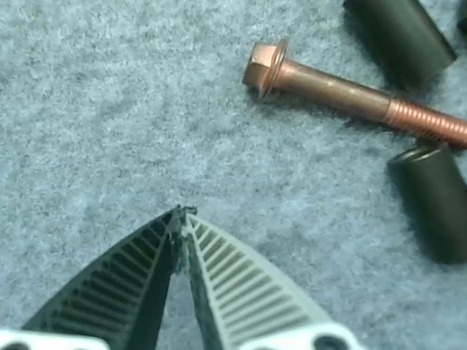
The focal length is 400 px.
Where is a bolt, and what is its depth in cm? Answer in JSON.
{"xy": [350, 99], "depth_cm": 13.2}
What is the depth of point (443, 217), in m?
0.12
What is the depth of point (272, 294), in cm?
9.1
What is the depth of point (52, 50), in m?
0.15
